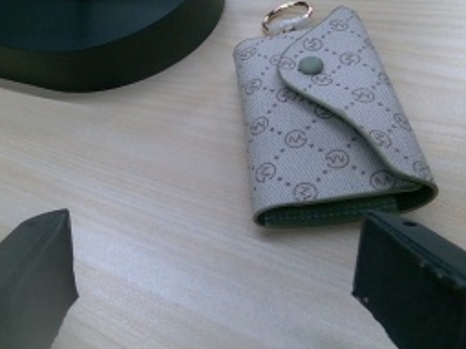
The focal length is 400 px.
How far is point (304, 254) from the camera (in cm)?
15.3
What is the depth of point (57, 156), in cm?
21.1
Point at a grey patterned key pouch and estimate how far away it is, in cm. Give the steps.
Location: (338, 167)
Edge pixels: (247, 133), (400, 103)
Apparent size = sqrt((400 - 247)^2 + (133 - 103)^2) = 156 px
Physical size ≈ 6.0 cm
Distance from the camera = focal length * physical size / apparent size = 400 * 6.0 / 156 = 15.4 cm
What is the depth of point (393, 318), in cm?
8.4
